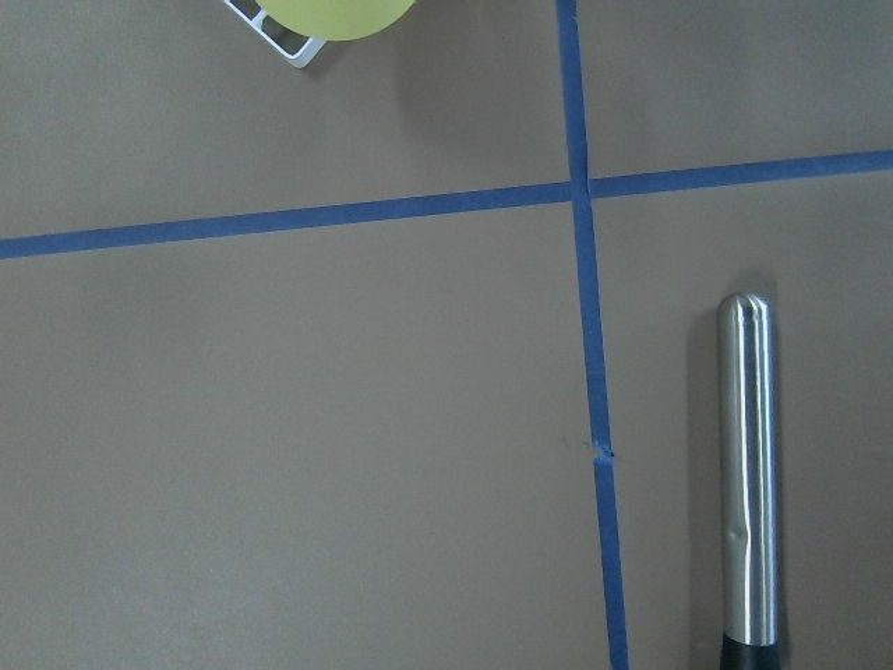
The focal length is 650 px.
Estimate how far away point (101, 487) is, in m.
0.343
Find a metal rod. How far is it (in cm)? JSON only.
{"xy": [745, 317], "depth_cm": 31.5}
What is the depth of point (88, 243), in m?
0.334
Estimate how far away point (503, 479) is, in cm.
33.8
